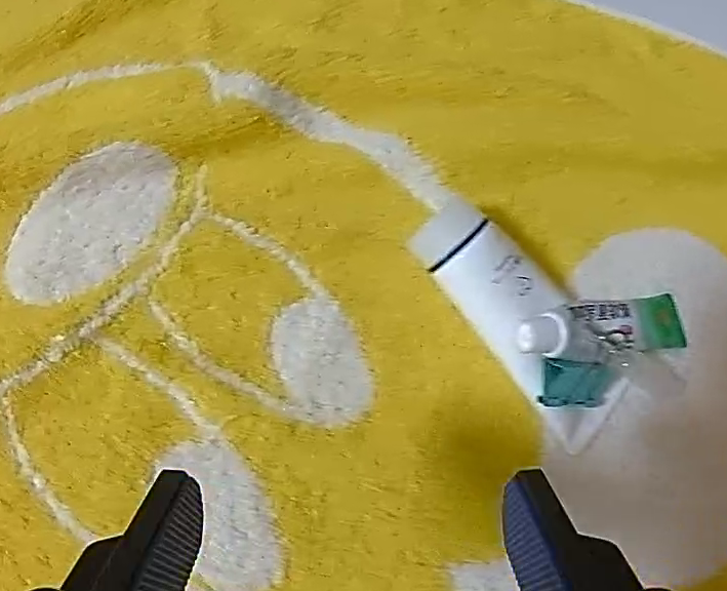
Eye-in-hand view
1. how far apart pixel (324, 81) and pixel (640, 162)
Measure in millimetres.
around 151 millimetres
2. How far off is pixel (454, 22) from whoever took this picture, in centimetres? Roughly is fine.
around 28 centimetres
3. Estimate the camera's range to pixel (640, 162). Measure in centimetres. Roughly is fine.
around 27 centimetres
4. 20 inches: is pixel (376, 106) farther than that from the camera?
no
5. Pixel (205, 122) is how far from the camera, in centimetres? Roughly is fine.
around 23 centimetres
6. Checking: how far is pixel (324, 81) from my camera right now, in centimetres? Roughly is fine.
around 25 centimetres
